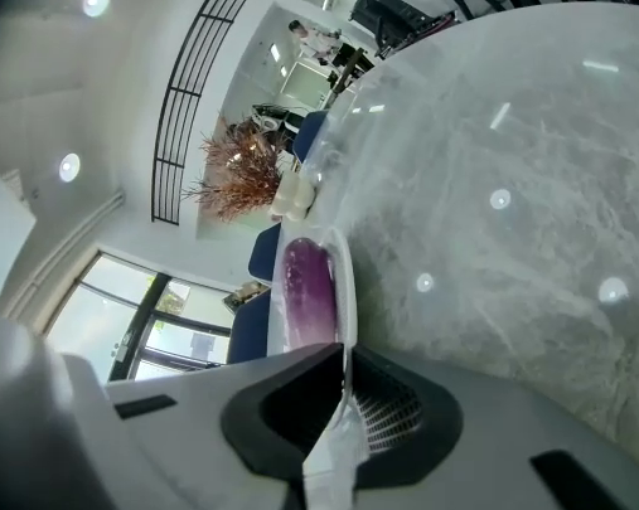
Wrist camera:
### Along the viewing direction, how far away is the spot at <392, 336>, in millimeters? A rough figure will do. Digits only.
107

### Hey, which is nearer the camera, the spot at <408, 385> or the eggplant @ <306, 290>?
spot at <408, 385>

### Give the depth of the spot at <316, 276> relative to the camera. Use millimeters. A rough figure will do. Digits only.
146

